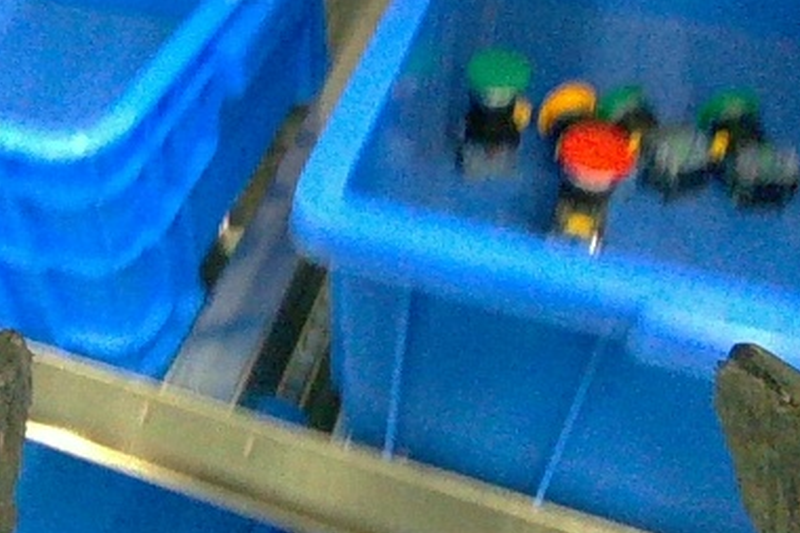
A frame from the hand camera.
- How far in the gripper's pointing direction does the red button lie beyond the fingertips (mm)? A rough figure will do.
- 343 mm.
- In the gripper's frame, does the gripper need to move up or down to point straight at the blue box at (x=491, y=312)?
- Down.
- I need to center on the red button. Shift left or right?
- Right.
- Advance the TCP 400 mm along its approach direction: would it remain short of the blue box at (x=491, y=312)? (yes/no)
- No.
